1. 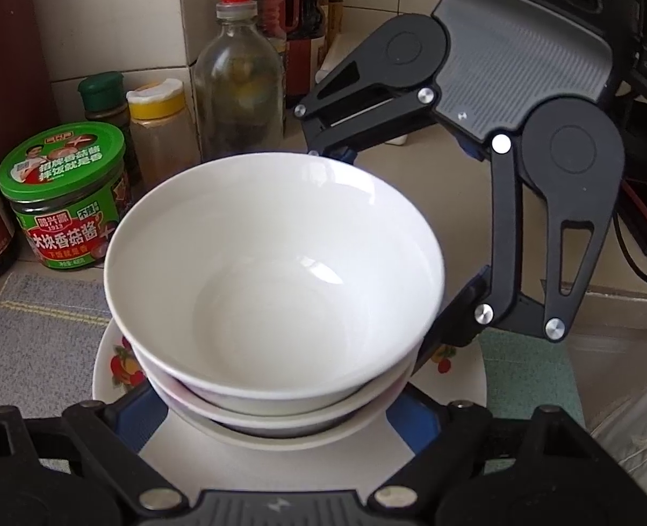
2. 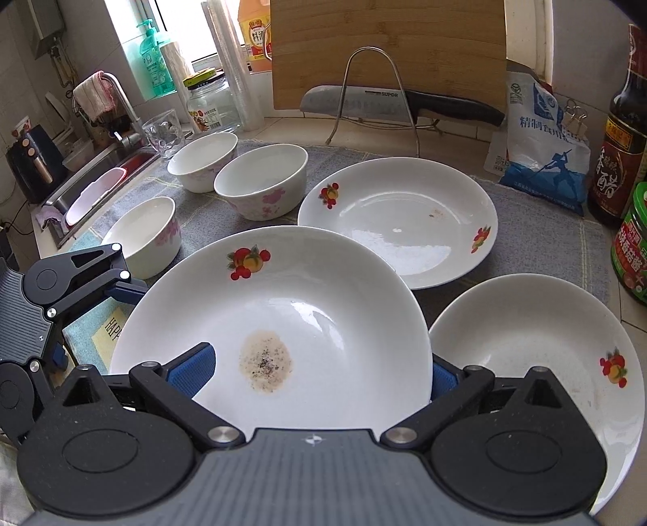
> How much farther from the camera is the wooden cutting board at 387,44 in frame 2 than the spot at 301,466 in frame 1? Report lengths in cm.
12.8 centimeters.
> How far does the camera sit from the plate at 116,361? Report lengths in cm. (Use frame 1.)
16.7 centimeters.
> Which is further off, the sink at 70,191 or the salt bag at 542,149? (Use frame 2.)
The sink.
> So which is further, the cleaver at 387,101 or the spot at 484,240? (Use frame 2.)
The cleaver at 387,101.
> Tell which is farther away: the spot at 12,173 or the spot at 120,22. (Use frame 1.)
The spot at 120,22.
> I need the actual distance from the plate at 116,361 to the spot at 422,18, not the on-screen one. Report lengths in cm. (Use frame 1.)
21.3 centimeters.
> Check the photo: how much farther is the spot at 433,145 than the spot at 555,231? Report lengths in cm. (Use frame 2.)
14.3 centimeters.
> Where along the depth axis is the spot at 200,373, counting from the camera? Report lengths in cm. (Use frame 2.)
11.5 centimeters.
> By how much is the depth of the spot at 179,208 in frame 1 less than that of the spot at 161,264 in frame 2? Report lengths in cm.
15.9 centimeters.
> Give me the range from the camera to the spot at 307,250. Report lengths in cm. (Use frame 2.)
17.1 centimeters.
